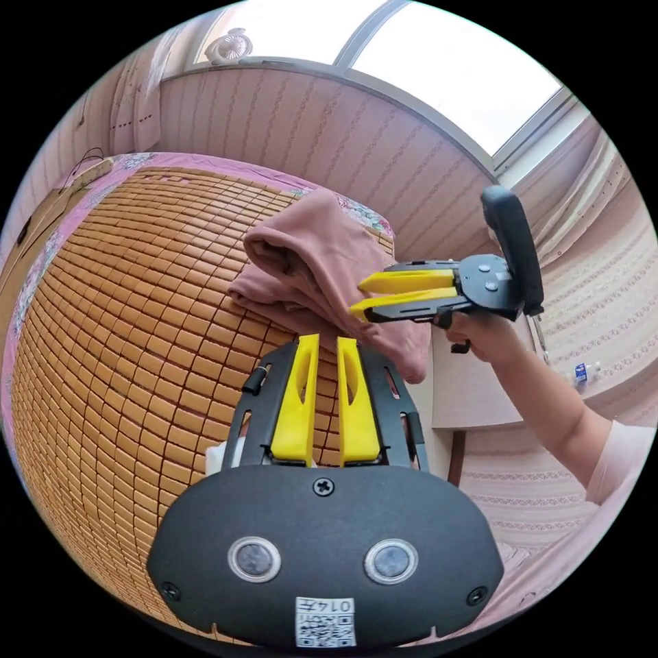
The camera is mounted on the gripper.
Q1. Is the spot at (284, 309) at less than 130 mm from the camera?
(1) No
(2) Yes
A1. (1) No

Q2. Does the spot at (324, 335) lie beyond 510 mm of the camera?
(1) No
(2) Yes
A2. (1) No

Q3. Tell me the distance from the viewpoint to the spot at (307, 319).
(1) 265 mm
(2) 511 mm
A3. (1) 265 mm

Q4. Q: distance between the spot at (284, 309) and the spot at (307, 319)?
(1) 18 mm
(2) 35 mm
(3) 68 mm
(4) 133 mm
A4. (2) 35 mm

